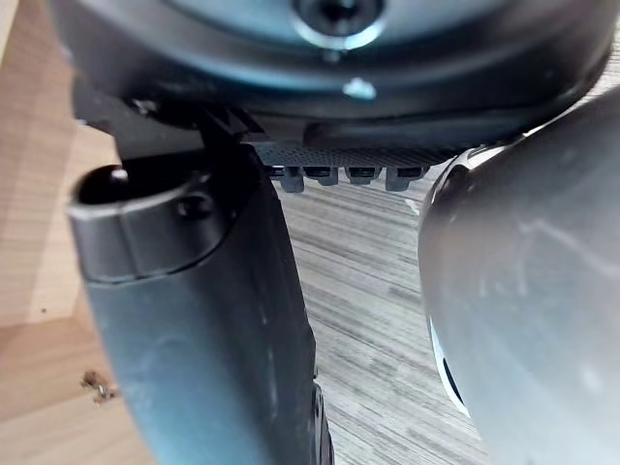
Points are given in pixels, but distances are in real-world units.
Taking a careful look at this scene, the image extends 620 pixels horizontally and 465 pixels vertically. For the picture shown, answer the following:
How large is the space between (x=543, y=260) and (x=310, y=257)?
645mm

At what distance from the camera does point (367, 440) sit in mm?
606

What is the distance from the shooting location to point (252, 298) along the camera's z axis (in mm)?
60

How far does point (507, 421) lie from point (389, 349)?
57.4 centimetres

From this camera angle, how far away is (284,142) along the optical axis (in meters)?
0.068

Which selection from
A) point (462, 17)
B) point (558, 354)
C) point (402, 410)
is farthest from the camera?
point (402, 410)

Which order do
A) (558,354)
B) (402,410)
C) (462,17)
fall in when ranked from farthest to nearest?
(402,410) > (558,354) > (462,17)

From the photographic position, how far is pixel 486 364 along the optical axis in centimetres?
7.6

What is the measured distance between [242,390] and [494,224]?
72mm

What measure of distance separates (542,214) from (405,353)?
0.590 m

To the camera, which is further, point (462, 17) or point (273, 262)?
point (273, 262)

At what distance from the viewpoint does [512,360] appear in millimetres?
70

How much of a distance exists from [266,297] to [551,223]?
65 mm

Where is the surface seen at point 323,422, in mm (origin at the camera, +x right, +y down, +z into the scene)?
(3, 74, 118)

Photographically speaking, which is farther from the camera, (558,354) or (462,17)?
(558,354)

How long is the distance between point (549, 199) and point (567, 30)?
3.7 centimetres

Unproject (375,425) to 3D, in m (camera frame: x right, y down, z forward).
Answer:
(0.123, 0.384, 0.602)

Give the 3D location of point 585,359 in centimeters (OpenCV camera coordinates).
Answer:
(5.5, 2.5, 5.9)

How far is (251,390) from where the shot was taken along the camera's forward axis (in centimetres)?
6.3

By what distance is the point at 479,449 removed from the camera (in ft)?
1.706

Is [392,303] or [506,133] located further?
[392,303]

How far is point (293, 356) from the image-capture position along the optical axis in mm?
77

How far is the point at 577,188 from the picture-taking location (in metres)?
0.062
